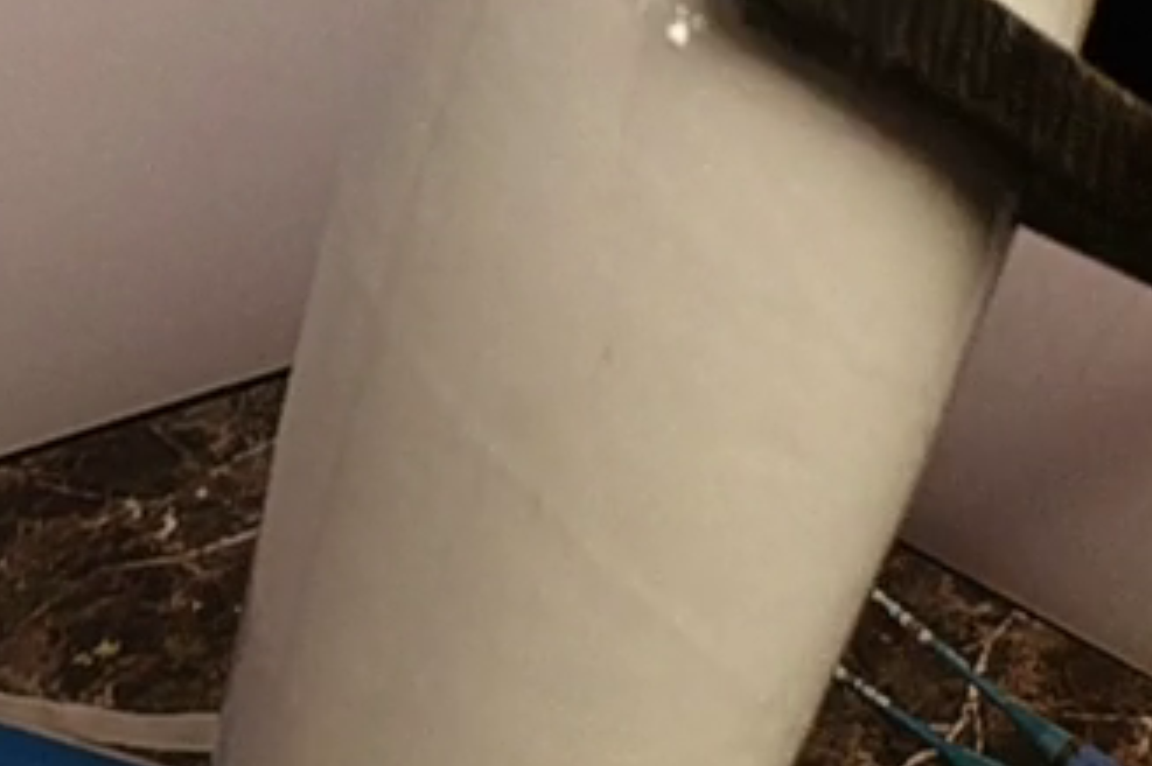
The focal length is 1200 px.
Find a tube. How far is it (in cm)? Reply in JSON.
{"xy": [646, 302], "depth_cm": 9.3}
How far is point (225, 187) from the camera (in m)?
0.75
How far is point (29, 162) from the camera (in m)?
0.63
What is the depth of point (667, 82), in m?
0.09
